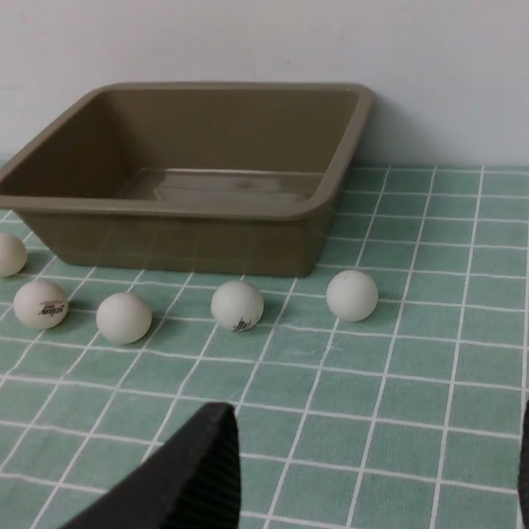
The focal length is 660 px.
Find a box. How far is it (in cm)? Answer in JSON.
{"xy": [165, 214], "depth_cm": 51.1}
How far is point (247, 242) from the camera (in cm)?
53.9
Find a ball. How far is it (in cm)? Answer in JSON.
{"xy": [353, 296], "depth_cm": 50.0}
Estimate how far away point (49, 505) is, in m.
0.42
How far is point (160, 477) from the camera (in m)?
0.09
